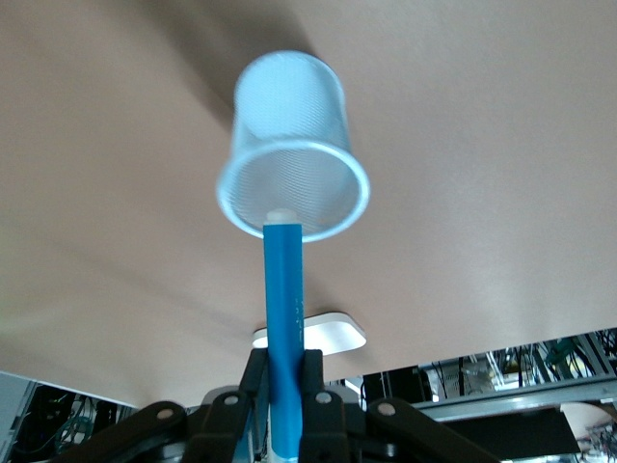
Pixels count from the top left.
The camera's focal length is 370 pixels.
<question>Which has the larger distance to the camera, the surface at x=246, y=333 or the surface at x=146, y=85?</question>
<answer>the surface at x=246, y=333</answer>
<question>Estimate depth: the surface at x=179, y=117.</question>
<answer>28.3 cm</answer>
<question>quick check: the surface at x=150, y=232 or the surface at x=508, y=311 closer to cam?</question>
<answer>the surface at x=150, y=232</answer>
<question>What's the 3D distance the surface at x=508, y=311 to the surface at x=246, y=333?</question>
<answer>40.8 cm</answer>
